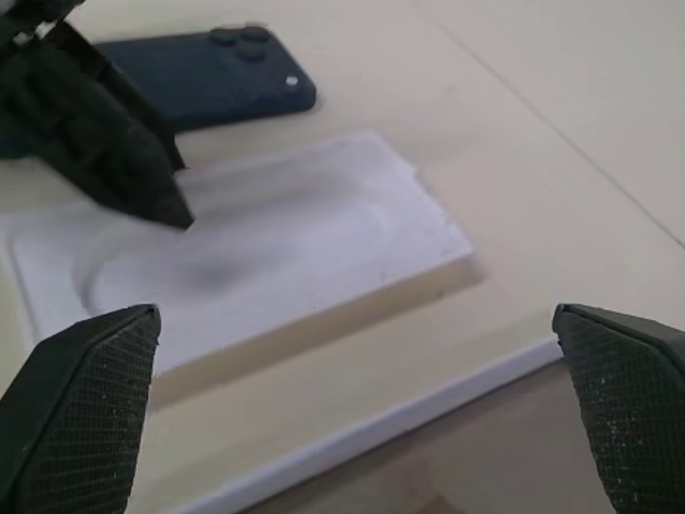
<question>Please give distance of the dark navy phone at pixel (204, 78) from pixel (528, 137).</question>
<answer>0.175 metres</answer>
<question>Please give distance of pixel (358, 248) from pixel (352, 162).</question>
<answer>0.058 metres</answer>
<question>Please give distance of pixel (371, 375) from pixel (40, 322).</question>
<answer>0.118 metres</answer>
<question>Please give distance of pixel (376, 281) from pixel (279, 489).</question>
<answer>0.093 metres</answer>
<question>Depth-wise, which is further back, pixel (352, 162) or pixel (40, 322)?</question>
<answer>pixel (352, 162)</answer>
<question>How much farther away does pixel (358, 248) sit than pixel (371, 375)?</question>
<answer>0.035 metres</answer>
